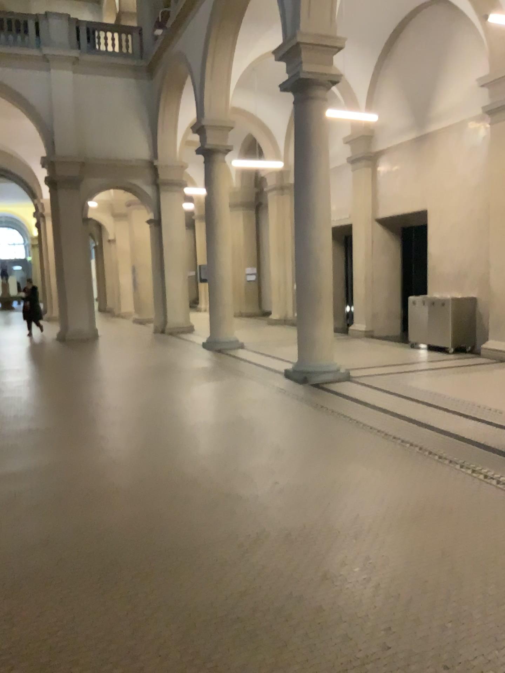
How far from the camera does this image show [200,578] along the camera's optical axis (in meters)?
2.95

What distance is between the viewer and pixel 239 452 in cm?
498

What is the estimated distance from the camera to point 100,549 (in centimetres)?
330

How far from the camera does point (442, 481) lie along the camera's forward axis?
4.20 metres

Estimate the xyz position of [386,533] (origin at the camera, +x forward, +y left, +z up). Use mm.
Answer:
(3395, -814, -1231)

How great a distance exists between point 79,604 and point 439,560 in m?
1.89

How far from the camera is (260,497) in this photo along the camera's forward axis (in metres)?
4.00

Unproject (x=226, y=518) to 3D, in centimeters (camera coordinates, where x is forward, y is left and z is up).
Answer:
(367, 16, -123)

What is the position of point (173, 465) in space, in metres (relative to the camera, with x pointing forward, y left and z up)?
(4.70, 0.65, -1.13)

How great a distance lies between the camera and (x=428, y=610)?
263 cm

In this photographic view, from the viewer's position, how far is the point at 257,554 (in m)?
3.18

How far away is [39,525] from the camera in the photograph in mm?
3641

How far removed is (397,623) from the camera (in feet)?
8.33

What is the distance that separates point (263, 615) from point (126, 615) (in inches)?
25.4
